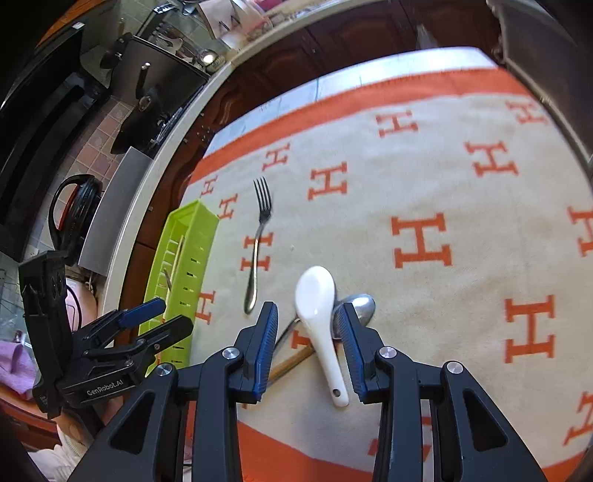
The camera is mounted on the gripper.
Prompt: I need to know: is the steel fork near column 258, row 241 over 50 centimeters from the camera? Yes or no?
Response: No.

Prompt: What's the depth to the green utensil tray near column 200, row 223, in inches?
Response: Somewhere near 11.7 inches.

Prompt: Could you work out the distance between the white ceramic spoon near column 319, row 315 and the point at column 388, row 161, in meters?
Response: Estimated: 0.160 meters.

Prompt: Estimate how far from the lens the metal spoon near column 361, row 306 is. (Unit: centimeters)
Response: 16.6 centimeters, roughly.

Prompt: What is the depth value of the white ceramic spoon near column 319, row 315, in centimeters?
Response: Close to 16.8 centimeters.

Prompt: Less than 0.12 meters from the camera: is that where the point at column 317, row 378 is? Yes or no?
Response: No.

